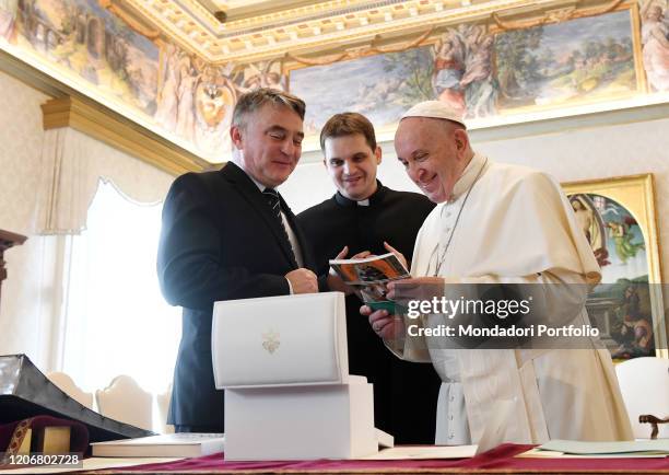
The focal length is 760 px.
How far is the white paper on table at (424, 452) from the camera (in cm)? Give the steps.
Endpoints: (357, 459), (472, 457)
Physical size ≈ 26.2 cm
Size in pixels = √((472 - 357)² + (459 - 457)²) = 115 px
Depth = focal length · physical size / size in pixels = 760 · 26.2 / 115 = 173.1 cm
